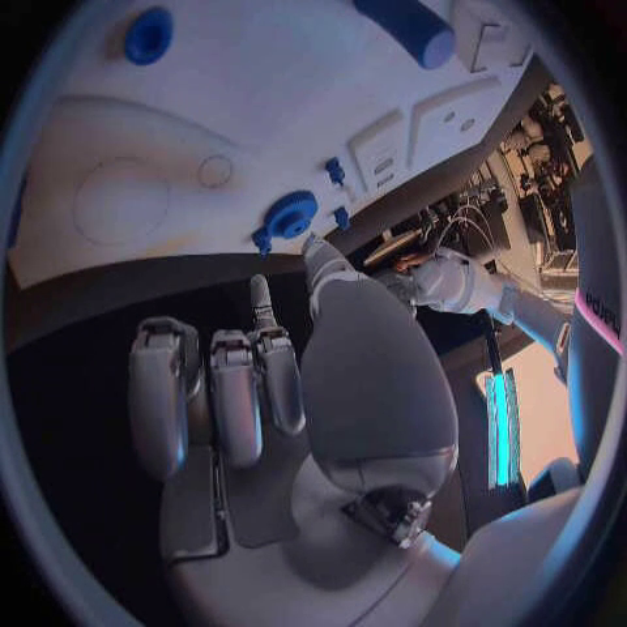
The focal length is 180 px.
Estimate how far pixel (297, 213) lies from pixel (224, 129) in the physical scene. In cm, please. 10.8 cm
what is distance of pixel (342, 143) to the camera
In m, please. 0.120 m
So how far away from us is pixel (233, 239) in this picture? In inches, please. 6.7 in
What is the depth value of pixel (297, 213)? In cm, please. 17.0 cm
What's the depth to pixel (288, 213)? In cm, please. 16.6 cm
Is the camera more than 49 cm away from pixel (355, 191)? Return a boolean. false
